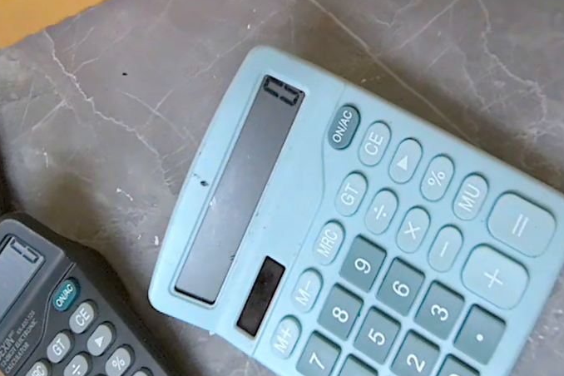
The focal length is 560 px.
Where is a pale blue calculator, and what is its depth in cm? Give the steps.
Pixel: (363, 250)
Edges: (190, 173), (522, 348)
Size in pixels = √((522 − 190)² + (348 − 173)²) = 375 px
Real size ≈ 14.8 cm
Distance = focal length × real size / size in pixels = 560 × 14.8 / 375 = 22.1 cm
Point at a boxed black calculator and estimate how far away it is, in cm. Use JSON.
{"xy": [31, 344], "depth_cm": 29.7}
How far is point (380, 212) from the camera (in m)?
0.231
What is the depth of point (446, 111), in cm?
24.8
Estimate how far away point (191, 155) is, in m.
0.297
